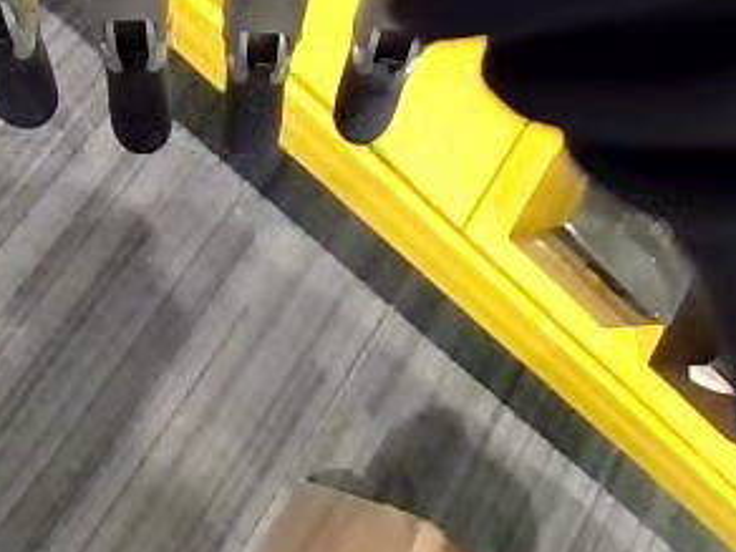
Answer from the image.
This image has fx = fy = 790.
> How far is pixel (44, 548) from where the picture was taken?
54.7cm.
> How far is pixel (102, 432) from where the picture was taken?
57.5cm.
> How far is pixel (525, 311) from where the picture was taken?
54.6cm.
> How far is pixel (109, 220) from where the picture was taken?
59.1cm.
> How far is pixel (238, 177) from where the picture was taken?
64.4cm.
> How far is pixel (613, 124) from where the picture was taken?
7.5cm.
